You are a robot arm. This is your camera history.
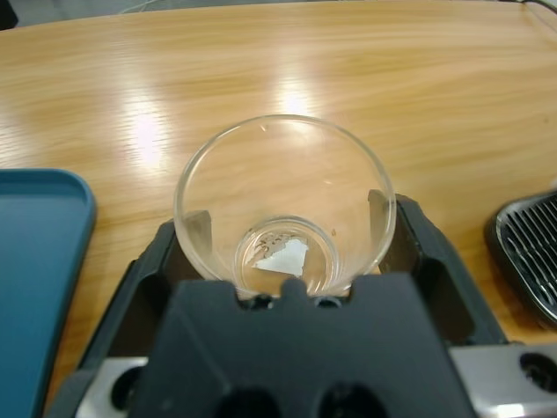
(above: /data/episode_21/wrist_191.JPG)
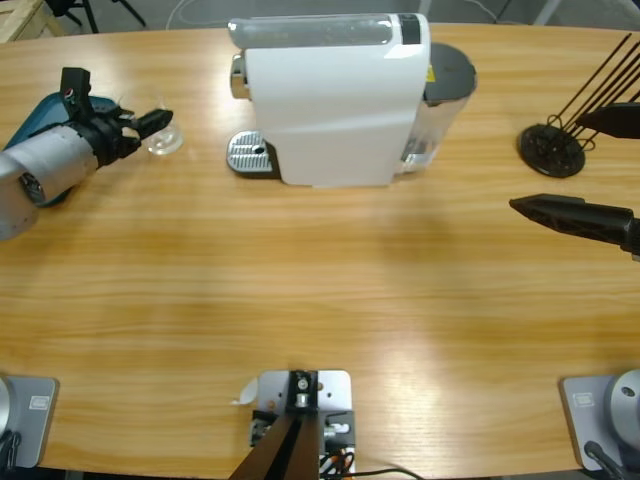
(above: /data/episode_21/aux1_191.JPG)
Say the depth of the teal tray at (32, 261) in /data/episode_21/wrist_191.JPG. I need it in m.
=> The teal tray at (32, 261) in /data/episode_21/wrist_191.JPG sits about 0.148 meters away.
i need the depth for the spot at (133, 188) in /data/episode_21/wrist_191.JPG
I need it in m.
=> Somewhere near 0.181 meters.
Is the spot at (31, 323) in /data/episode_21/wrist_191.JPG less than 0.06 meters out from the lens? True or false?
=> False.
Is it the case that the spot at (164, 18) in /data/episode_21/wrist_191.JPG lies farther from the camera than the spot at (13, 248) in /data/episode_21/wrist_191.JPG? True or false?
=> True.
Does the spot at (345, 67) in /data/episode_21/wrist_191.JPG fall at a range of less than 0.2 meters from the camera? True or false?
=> False.
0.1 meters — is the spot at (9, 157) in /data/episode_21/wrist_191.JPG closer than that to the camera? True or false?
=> False.
